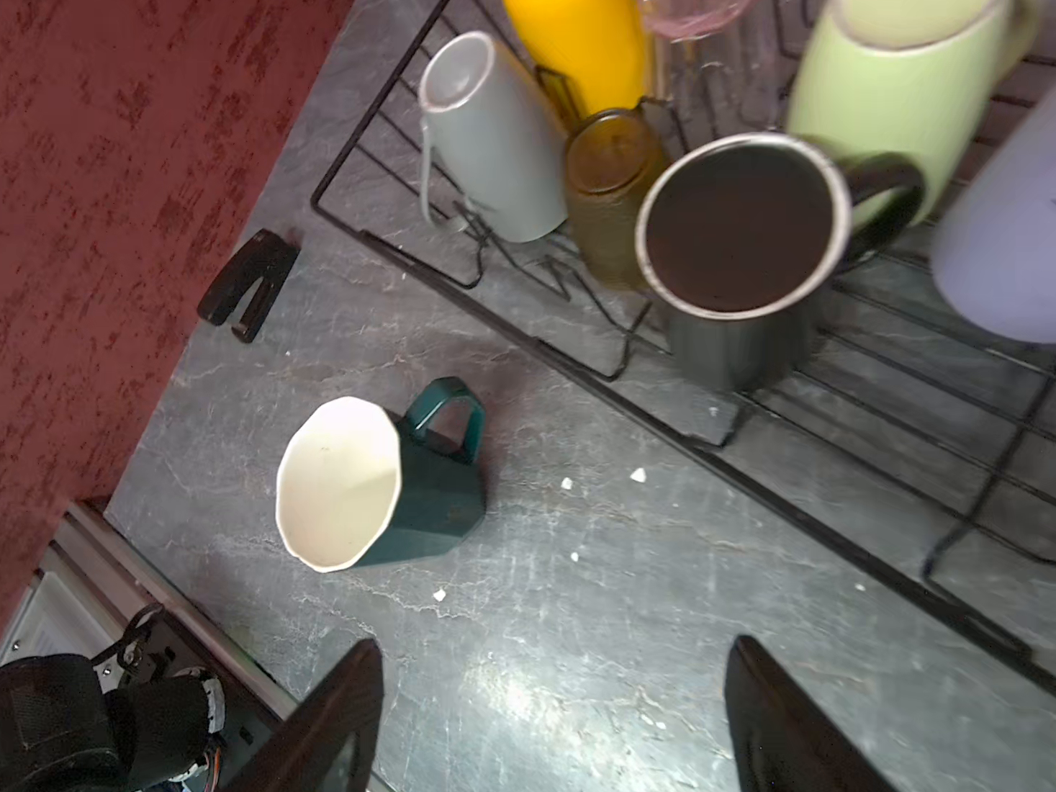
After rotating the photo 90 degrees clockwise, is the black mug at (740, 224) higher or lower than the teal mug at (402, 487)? lower
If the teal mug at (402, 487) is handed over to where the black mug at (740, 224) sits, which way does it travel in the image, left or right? right
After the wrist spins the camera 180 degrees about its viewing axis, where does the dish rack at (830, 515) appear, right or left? left
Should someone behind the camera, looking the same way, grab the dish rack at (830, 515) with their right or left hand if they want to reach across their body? left
